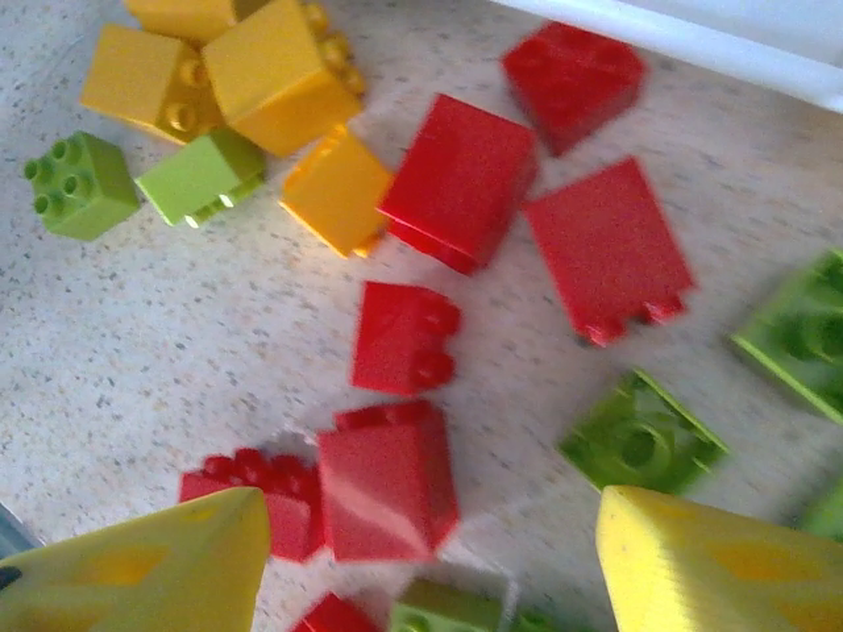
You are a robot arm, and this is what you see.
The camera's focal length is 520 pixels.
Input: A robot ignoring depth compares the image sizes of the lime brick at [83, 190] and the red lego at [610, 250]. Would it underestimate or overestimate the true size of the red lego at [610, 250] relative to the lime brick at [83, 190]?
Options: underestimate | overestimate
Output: overestimate
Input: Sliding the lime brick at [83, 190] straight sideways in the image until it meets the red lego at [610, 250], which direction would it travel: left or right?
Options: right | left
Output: right
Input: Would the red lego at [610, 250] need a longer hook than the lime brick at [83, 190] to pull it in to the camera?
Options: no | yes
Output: no
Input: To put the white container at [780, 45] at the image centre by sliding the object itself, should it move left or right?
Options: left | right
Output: left
